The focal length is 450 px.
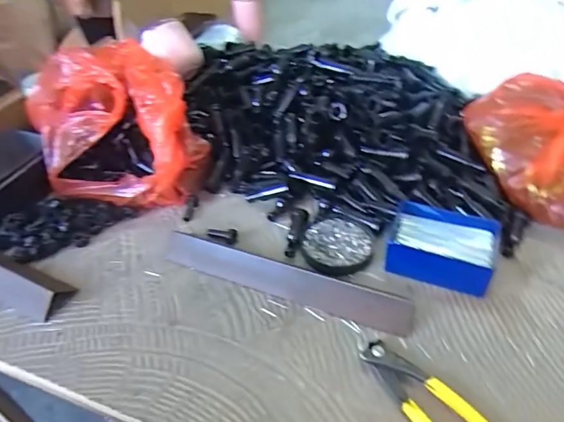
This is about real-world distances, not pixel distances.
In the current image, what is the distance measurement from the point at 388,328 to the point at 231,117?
1.222 feet

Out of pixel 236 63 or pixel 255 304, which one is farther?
pixel 236 63

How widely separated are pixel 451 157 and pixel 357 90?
0.537 ft

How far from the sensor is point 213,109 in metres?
0.674

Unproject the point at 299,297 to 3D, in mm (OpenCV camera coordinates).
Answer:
(19, 93, 480)

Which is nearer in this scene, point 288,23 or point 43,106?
point 43,106

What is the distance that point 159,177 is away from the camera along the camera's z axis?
57.2 centimetres

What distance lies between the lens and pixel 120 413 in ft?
1.305

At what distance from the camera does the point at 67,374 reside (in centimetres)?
42.8

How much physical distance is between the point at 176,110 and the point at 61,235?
215 mm

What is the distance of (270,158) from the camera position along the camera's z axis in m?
0.640

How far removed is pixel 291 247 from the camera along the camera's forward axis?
53.1cm

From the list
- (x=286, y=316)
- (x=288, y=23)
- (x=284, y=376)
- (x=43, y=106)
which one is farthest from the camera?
(x=288, y=23)

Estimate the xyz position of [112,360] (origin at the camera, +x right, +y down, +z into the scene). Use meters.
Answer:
(-0.165, 0.146, 0.439)

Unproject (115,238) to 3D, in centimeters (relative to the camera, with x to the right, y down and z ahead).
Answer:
(-21.1, 3.5, 57.2)

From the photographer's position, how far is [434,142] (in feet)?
1.938

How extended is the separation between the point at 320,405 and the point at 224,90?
495 millimetres

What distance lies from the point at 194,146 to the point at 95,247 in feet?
0.593

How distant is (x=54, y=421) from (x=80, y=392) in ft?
3.111

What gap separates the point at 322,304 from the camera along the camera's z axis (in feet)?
1.555

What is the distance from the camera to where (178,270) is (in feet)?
1.722

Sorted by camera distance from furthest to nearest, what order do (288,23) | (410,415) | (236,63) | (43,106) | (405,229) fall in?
1. (288,23)
2. (236,63)
3. (43,106)
4. (405,229)
5. (410,415)

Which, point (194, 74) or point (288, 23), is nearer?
point (194, 74)
